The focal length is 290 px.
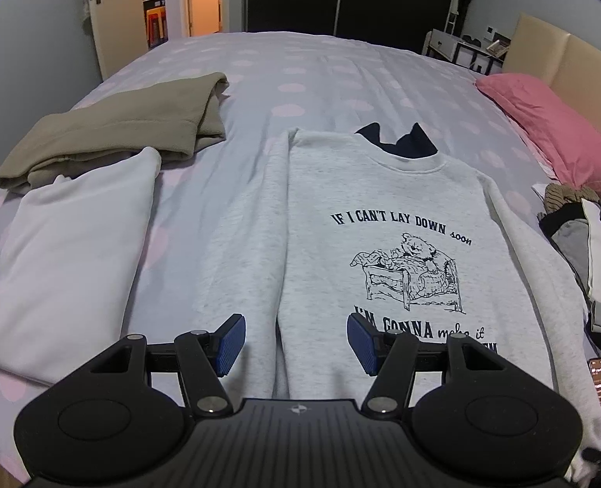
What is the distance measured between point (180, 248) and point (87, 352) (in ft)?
0.565

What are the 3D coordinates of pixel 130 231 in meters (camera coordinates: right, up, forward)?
(-0.213, 0.017, 0.319)

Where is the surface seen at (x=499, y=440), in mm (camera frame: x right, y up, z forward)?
(42, -41, 39)

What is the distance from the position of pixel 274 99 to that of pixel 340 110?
0.151m

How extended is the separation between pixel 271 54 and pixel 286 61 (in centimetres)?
10.0

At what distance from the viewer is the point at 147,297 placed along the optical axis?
11.77 inches

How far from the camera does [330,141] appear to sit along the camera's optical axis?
44.8cm

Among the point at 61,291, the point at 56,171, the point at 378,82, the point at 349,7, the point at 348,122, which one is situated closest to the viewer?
the point at 61,291

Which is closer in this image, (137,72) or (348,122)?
(348,122)

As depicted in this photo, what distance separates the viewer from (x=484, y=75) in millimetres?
1070

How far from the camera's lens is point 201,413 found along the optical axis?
0.056m

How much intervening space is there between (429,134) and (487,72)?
43.56 inches

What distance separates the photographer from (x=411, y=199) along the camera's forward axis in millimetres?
401

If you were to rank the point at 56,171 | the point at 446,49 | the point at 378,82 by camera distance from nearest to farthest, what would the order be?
1. the point at 56,171
2. the point at 378,82
3. the point at 446,49

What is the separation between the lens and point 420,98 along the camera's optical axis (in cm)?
69.7

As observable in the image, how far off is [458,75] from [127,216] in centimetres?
129.8

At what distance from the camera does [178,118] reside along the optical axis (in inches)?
16.98

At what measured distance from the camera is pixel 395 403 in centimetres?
5.9

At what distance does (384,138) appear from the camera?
0.533 meters

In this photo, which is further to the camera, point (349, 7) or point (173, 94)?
point (349, 7)

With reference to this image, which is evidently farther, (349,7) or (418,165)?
(349,7)

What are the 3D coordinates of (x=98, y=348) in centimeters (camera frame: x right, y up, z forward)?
(-20.5, -10.4, 22.8)

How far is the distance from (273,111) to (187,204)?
11.96 inches
